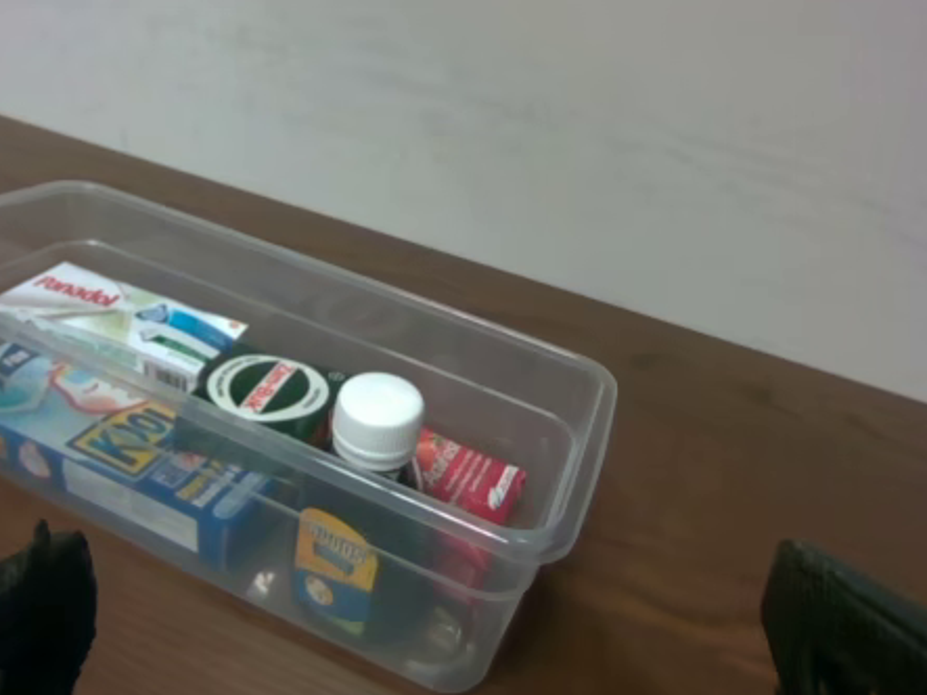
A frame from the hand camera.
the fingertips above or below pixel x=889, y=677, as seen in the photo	above
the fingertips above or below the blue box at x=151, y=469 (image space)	below
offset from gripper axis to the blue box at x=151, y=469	left by 11.1 centimetres, down by 8.8 centimetres
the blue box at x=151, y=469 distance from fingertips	20.9 centimetres
